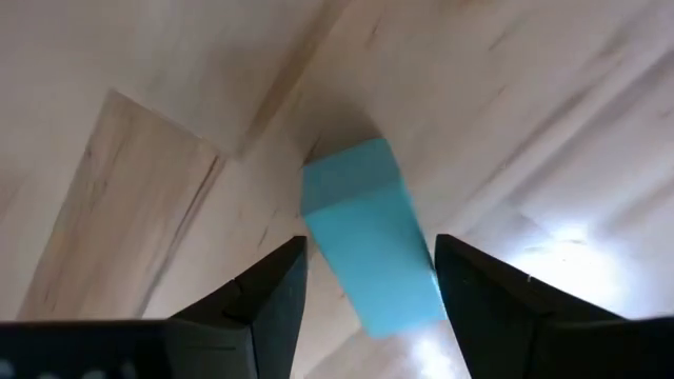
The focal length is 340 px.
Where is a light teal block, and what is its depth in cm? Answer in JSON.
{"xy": [367, 251], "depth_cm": 10.3}
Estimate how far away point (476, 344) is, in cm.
8.1
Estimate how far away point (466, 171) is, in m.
0.127
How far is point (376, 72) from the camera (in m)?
0.106
